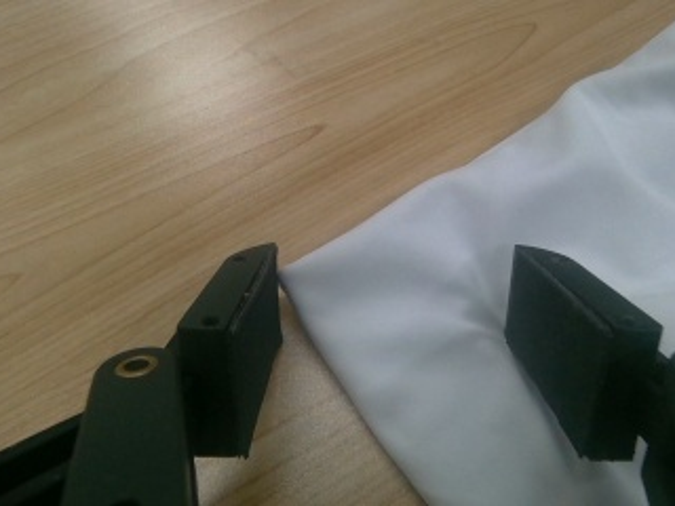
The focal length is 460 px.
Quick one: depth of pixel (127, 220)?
About 126 mm
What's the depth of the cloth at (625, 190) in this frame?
About 118 mm
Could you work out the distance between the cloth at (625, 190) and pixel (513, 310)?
About 57 mm
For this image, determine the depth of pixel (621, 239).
About 109 mm
